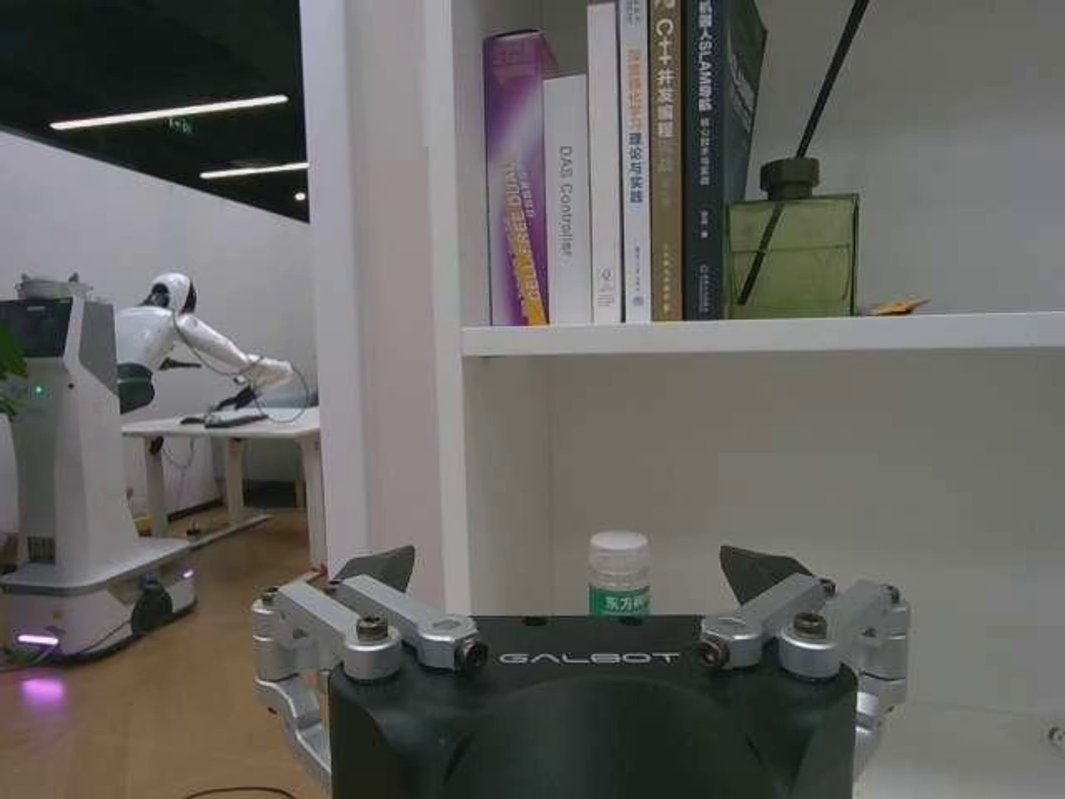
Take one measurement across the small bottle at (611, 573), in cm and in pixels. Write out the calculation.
Real size ≈ 3.8 cm
Edge pixels: (589, 573), (648, 573)
Size in pixels = 648 − 589 = 59 px
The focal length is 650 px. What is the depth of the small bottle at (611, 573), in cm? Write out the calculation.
Depth = focal length × real size / size in pixels = 650 × 3.8 / 59 = 41.9 cm
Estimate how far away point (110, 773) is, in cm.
163.7
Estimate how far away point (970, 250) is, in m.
0.54
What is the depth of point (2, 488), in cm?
302.8
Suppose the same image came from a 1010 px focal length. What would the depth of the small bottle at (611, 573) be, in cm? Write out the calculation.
Depth = focal length × real size / size in pixels = 1010 × 3.8 / 59 = 65.1 cm
